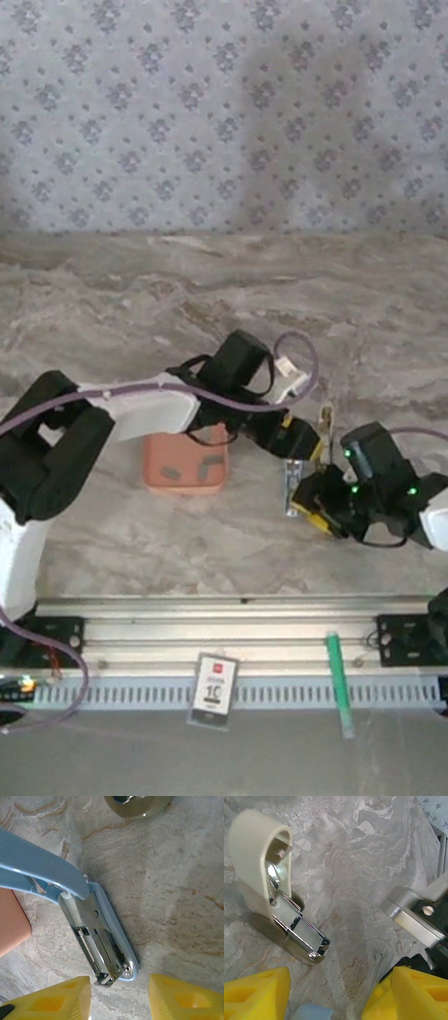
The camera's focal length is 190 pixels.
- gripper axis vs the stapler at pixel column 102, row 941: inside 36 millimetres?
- Yep
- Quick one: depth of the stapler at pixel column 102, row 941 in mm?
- 95 millimetres
